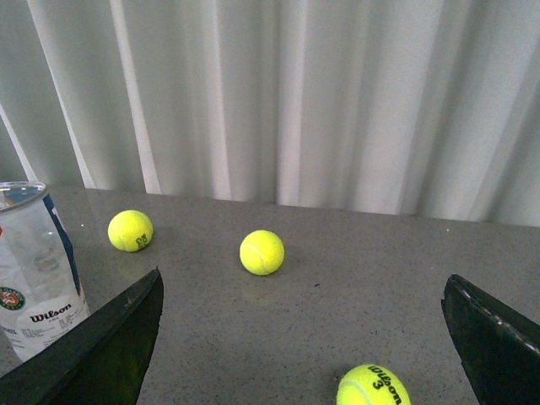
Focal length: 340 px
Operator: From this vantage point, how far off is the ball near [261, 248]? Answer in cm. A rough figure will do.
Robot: Around 50 cm.
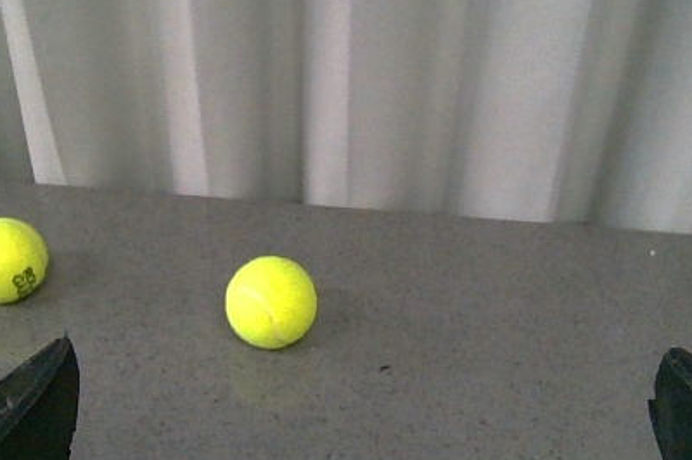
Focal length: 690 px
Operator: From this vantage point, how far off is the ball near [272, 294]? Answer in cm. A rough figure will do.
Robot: Around 50 cm.
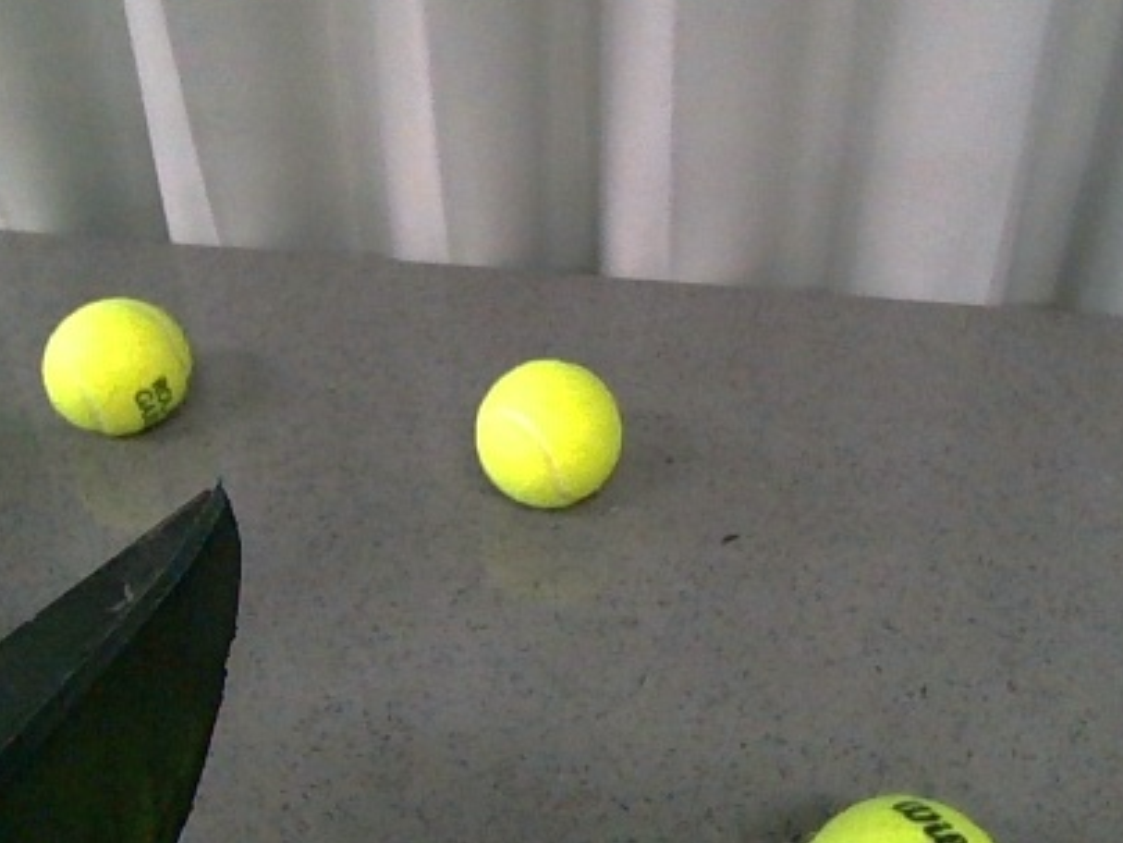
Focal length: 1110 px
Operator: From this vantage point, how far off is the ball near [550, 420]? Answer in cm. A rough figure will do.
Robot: Around 50 cm.
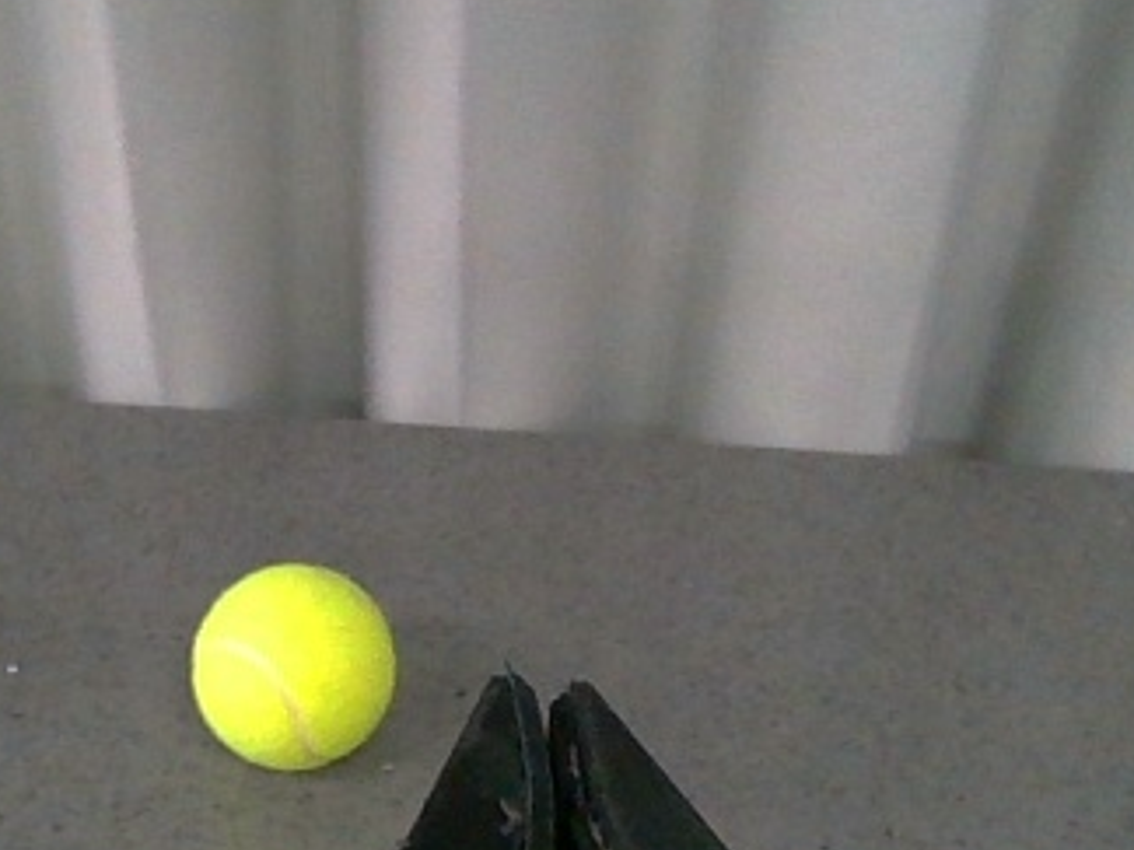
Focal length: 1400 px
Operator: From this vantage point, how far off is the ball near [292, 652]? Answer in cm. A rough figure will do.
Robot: Around 45 cm.
